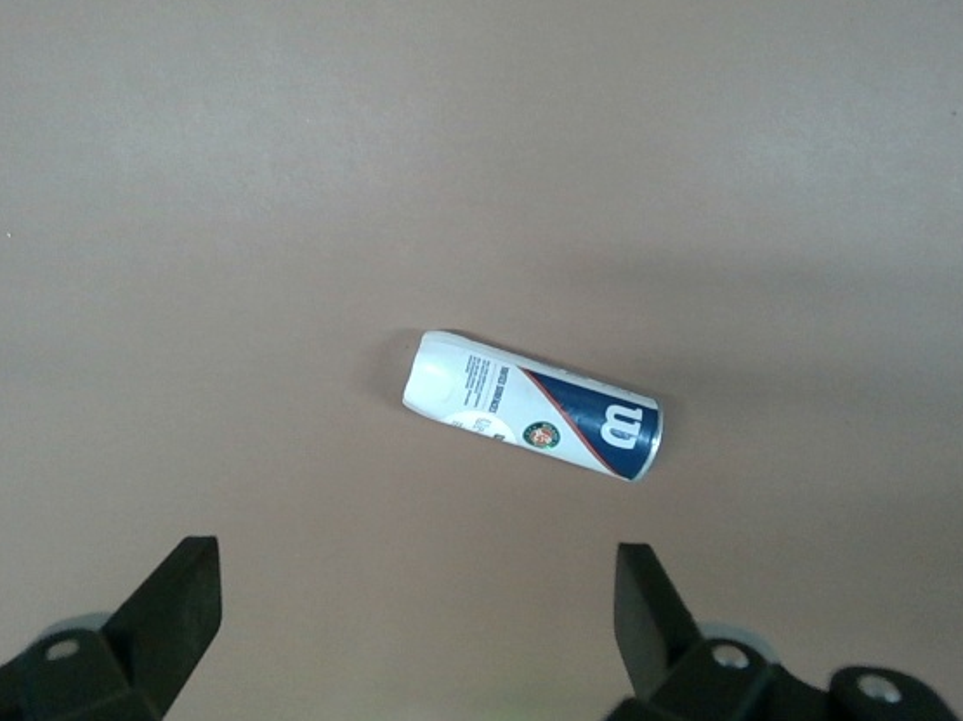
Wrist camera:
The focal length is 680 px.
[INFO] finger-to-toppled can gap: 38.7 cm.
